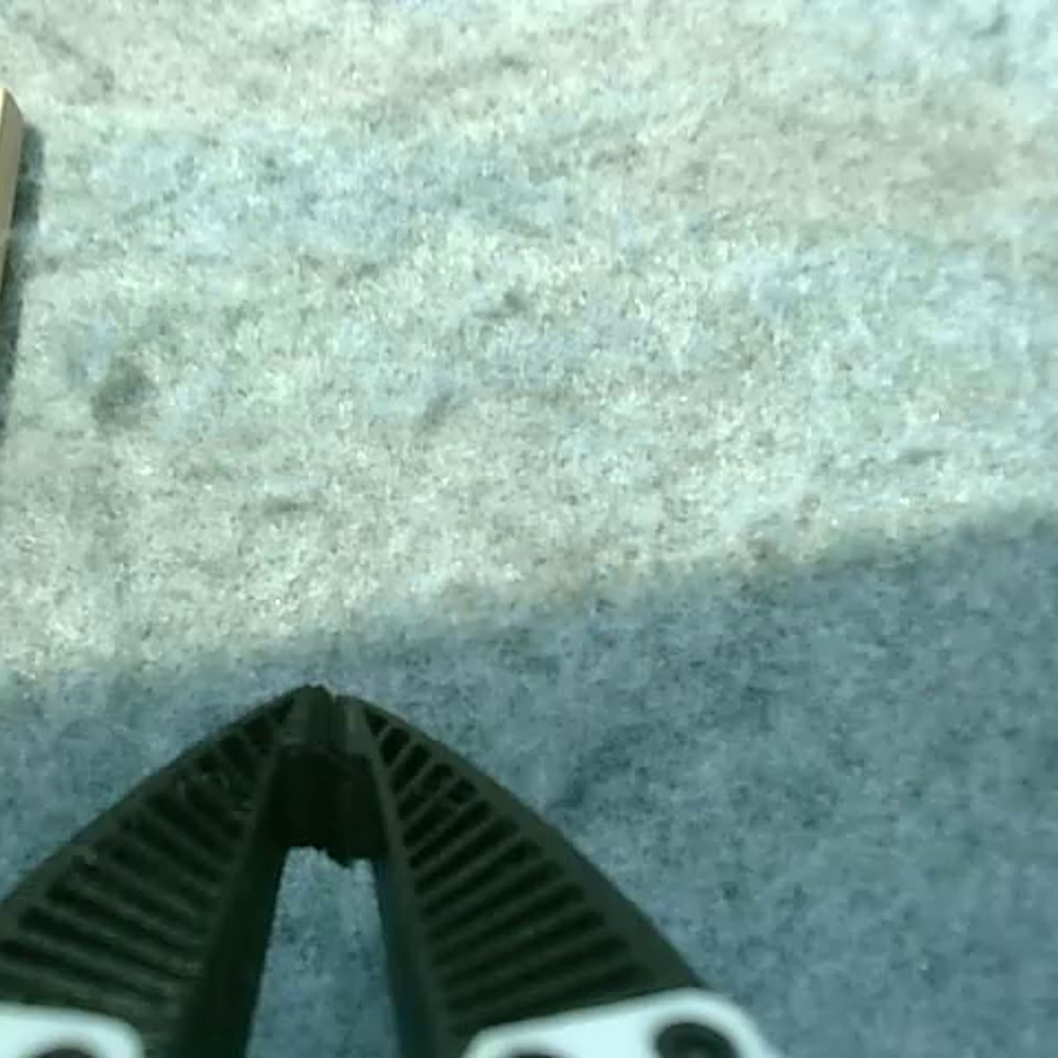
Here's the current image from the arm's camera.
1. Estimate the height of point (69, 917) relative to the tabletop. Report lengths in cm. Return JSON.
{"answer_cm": 6.1}
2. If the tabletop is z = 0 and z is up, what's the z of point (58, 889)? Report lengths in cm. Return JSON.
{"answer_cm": 5.8}
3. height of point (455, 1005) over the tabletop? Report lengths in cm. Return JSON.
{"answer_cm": 6.4}
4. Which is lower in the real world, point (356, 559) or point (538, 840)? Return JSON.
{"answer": "point (356, 559)"}
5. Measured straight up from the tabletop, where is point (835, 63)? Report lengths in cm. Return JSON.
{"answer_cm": 0.0}
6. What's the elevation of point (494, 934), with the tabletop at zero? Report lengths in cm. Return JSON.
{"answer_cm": 5.8}
